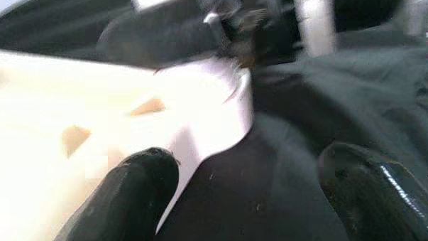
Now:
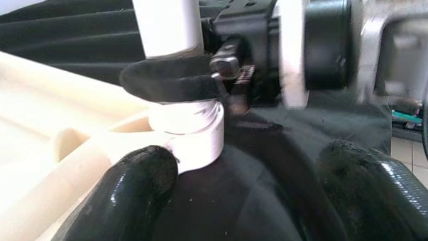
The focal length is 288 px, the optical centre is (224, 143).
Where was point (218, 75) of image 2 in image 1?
[213, 14]
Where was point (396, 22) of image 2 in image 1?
out of view
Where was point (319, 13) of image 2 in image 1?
out of view
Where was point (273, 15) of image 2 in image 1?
out of view
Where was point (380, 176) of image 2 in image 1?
on the gripper
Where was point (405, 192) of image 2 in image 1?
on the gripper
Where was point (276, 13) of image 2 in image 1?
out of view
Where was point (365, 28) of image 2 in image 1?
out of view
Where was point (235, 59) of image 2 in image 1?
out of view
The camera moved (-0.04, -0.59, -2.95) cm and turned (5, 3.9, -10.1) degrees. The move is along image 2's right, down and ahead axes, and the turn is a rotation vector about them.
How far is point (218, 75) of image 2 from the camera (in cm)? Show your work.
Match in image 1: (213, 14)
Lens distortion: small
With the camera's turn undone = (213, 14) rotated by (-5, -3.9, 10.1) degrees = (214, 41)
Shift in y = 41 - 75 = -34 px
Pixels from centre = 41 - 143 = -102 px
Depth = (focal length * move down - pixels from centre * move ahead) / shift = (288 * (-0.59) - (-102) * (-2.95)) / (-34) = (-169.92 - 300.9) / (-34) = -470.82 / (-34) = 13.8 cm
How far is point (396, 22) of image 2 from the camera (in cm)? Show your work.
Match in image 1: out of view, so can't triangulate
Depth by eye ~ 12.0 cm
